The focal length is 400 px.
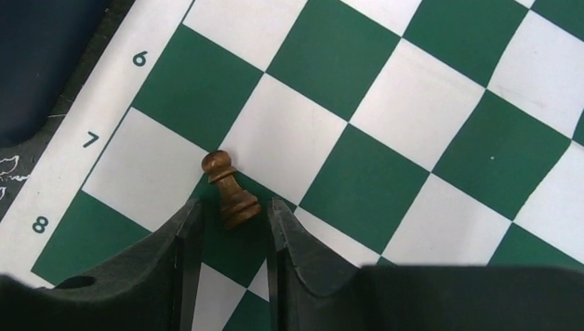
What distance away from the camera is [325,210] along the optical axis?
15.6cm

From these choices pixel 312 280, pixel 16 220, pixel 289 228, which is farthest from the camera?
pixel 16 220

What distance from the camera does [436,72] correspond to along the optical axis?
15.7cm

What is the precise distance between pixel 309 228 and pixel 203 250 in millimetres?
41

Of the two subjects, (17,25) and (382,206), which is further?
(382,206)

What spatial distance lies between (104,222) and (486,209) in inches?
5.74

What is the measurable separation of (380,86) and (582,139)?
0.080 m

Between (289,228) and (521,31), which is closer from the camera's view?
(289,228)

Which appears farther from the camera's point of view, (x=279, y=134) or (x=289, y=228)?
(x=279, y=134)

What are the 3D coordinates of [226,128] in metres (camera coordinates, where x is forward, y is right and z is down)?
(0.151, -0.025, -0.014)

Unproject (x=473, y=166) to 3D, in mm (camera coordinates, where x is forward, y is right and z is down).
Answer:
(160, 69, 0)

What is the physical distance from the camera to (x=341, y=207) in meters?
0.156

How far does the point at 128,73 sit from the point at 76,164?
0.130 feet

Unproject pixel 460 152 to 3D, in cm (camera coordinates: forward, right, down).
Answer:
(16.0, 6.4, -0.5)

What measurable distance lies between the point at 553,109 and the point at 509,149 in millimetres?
23

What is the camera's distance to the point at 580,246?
165 mm

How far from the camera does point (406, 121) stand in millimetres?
157

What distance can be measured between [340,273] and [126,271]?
41 mm

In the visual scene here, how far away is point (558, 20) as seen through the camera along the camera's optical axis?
0.162 metres

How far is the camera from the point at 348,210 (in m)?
0.156

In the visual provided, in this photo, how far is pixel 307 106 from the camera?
0.154 meters

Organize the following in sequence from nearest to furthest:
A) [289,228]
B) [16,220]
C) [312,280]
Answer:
1. [312,280]
2. [289,228]
3. [16,220]

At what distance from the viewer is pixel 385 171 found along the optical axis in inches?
6.19
